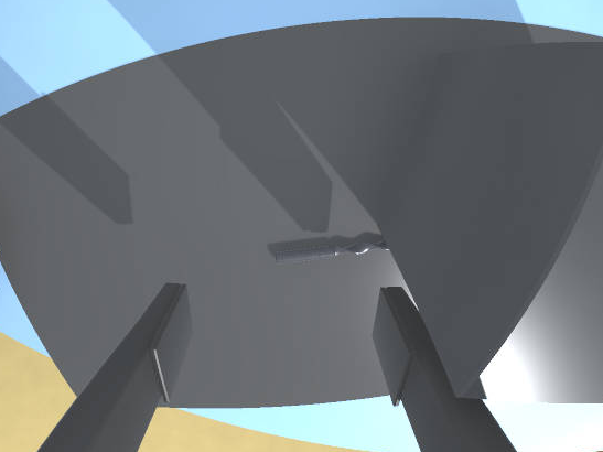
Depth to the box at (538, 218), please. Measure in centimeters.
I'd say 5.8 cm.
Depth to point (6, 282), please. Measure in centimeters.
I'd say 16.6 cm.
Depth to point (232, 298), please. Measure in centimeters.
I'd say 16.8 cm.
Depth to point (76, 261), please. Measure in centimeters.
I'd say 15.9 cm.
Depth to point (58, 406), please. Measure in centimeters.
I'd say 44.4 cm.
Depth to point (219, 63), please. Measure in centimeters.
I'd say 12.6 cm.
